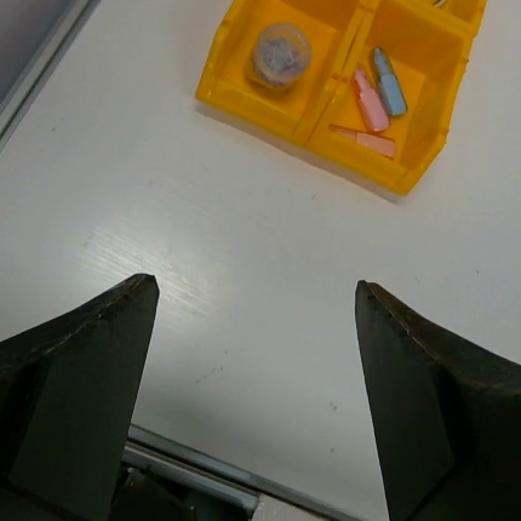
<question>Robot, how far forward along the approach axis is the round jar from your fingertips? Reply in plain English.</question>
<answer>About 35.6 cm along the axis.</answer>
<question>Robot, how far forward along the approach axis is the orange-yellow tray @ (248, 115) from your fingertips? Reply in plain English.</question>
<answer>About 30.9 cm along the axis.</answer>
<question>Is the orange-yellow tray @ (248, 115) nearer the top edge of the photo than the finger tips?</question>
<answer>Yes.</answer>
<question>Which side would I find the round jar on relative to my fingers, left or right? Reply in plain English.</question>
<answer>Right, no doubt.</answer>
